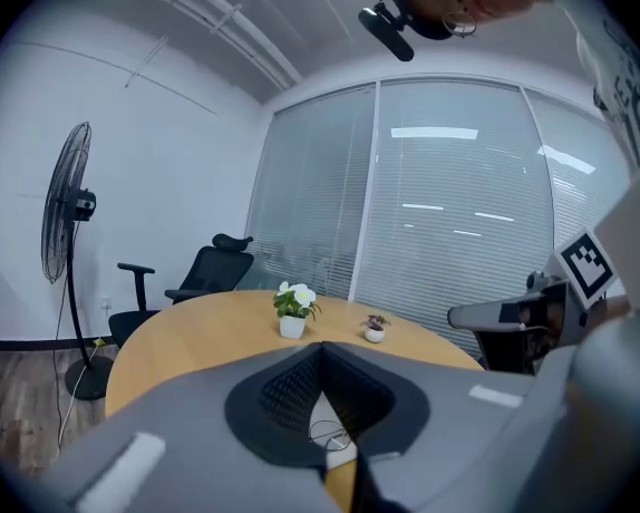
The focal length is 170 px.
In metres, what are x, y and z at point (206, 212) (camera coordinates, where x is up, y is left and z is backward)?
(0.395, 0.997, -1.300)

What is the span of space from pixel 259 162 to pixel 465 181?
1.706m

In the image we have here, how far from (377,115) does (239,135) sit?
1.318 meters

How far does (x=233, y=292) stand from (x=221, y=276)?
45.3 cm

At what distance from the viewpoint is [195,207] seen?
48.19 inches

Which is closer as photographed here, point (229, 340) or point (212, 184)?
point (229, 340)

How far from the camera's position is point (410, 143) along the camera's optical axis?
2.813ft

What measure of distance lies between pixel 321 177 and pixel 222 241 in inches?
35.74

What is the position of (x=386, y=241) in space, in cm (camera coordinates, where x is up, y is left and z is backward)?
(8.7, -37.6, -91.3)

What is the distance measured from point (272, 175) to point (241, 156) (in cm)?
45.5

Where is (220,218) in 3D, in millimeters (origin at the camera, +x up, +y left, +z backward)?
(359, 915, -1396)

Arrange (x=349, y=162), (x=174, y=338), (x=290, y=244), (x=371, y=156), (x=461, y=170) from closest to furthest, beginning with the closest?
(x=174, y=338) < (x=461, y=170) < (x=371, y=156) < (x=349, y=162) < (x=290, y=244)

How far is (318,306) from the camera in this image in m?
0.769

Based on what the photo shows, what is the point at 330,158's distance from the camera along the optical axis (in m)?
1.131

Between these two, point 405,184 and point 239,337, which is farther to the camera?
point 405,184

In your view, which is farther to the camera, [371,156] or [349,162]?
[349,162]

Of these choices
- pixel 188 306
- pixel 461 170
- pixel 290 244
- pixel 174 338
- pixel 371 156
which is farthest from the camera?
pixel 290 244

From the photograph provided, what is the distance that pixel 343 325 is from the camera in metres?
0.592

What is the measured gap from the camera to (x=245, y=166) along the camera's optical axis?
4.944 ft

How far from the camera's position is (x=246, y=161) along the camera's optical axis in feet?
4.931

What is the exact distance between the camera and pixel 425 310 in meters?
0.781

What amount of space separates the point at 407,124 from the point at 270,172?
1165 millimetres

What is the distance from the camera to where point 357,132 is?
1.042m
